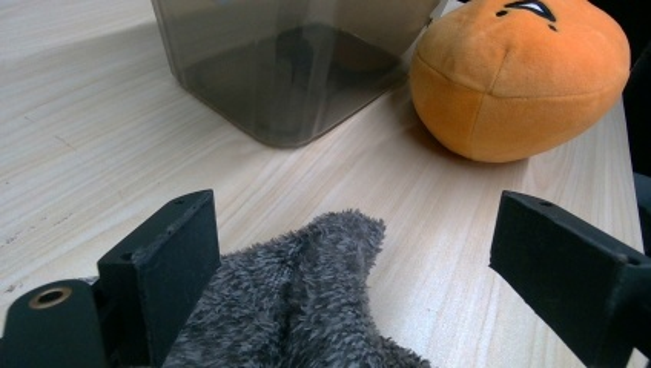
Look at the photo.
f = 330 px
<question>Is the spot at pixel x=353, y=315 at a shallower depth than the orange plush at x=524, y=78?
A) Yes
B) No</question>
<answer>A</answer>
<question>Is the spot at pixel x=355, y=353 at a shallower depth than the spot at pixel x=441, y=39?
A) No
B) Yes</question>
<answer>B</answer>
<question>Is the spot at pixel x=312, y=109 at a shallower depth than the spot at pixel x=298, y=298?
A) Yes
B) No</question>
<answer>B</answer>
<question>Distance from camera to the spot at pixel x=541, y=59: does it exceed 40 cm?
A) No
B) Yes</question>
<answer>A</answer>
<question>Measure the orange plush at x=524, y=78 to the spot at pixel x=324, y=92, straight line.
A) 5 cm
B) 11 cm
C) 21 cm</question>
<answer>B</answer>
